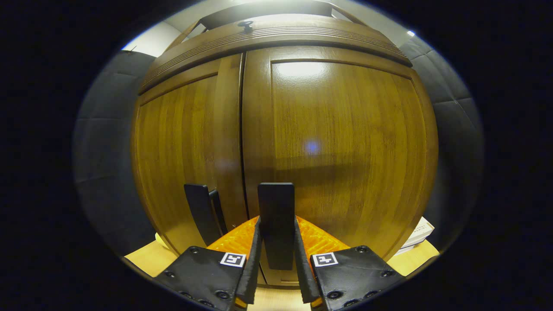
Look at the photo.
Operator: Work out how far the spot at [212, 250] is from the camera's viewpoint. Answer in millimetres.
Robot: 62mm.
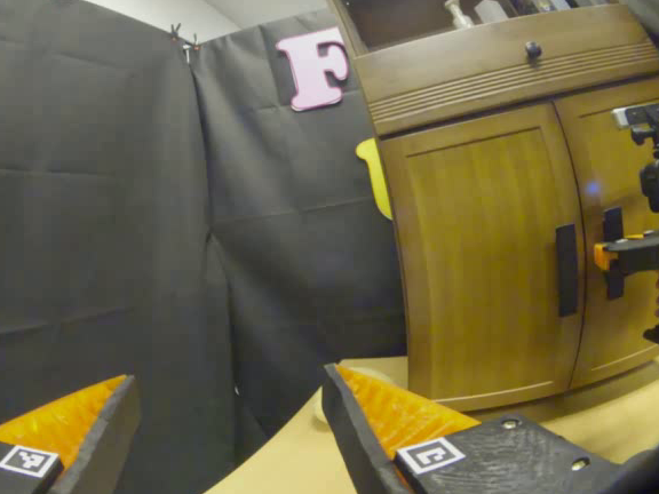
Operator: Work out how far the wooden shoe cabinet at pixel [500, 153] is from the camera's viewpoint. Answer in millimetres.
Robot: 381mm.
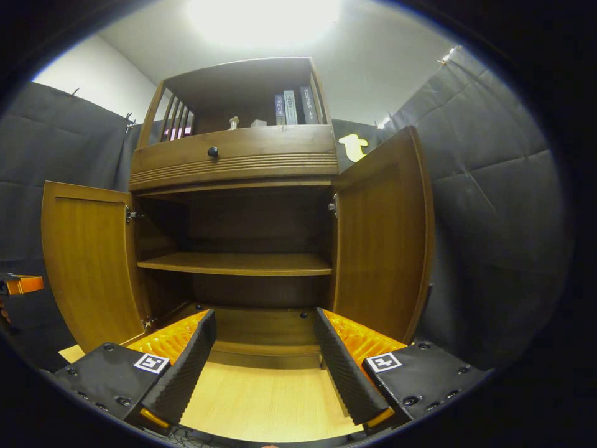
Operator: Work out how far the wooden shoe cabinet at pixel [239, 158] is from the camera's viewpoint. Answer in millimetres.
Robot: 402mm.
